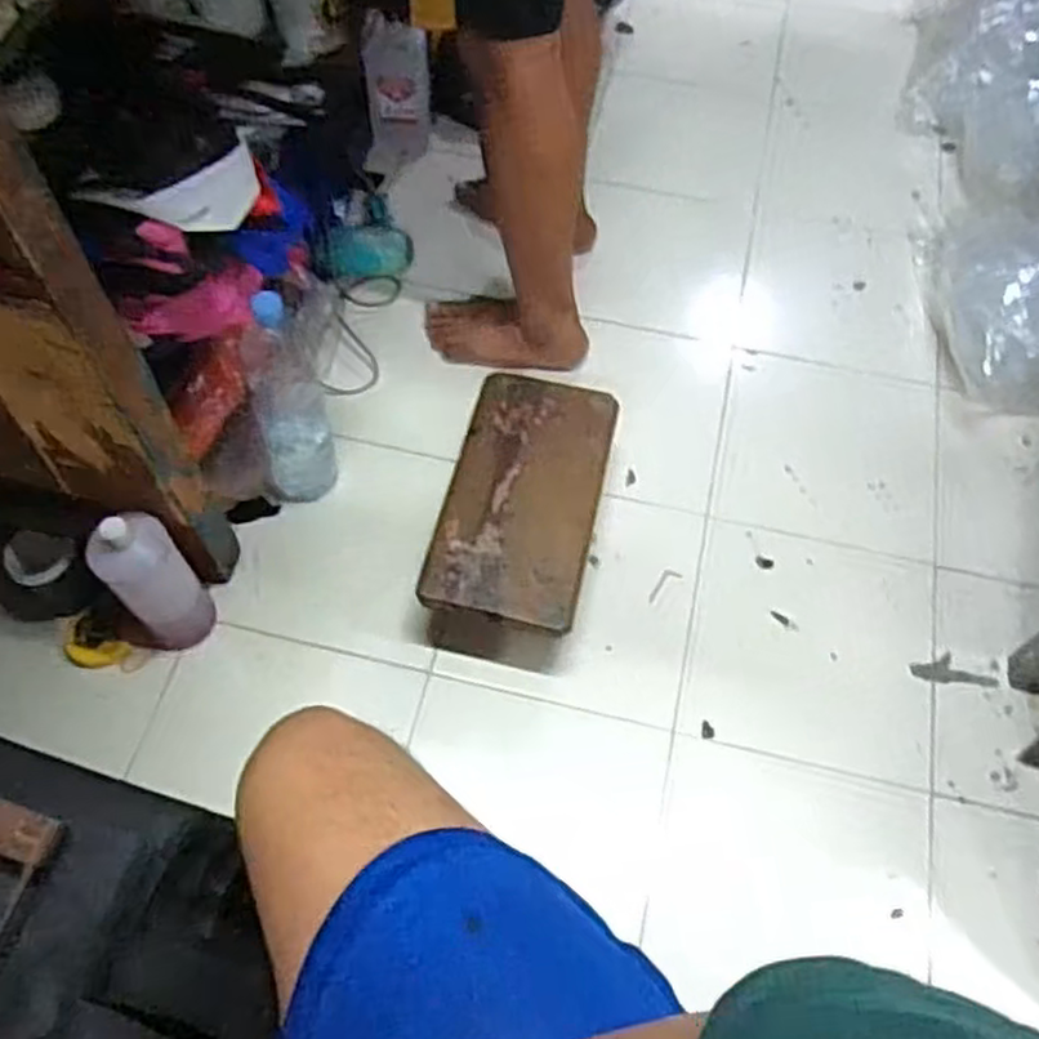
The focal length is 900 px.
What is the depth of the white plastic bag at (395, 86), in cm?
147.9
